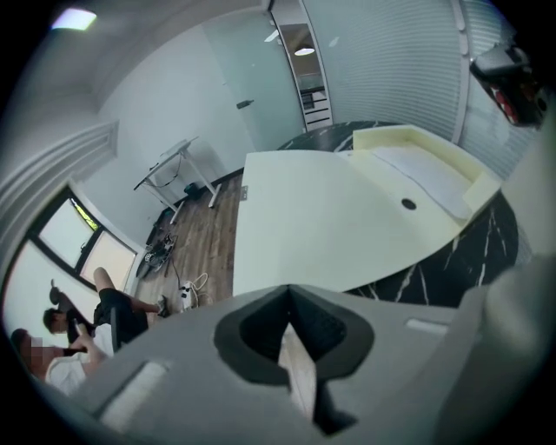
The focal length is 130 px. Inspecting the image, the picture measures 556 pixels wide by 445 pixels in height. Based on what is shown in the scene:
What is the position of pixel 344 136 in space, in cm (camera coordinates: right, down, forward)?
(24.3, -33.6, 44.3)

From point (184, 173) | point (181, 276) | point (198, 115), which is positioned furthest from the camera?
point (184, 173)

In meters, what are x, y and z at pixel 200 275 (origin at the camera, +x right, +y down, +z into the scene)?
(-0.825, 0.547, 1.121)

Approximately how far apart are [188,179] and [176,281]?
1.785 metres

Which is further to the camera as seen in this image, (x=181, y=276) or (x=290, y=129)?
(x=290, y=129)

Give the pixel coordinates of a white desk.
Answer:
(202, 172)

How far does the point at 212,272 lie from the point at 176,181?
200.6 cm

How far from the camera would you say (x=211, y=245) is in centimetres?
132.8

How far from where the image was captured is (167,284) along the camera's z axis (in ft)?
3.805

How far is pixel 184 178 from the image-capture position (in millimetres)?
2017

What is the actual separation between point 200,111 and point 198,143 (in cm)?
49.2

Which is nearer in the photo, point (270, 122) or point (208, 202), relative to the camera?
point (270, 122)

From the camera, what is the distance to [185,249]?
4.681 ft

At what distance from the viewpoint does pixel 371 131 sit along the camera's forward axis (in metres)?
0.261

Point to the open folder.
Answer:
[330, 218]

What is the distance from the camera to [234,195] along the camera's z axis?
179.9 cm

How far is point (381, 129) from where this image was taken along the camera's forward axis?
25.0 centimetres

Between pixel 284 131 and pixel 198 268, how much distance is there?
216.6 cm

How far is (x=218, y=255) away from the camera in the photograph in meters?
1.214
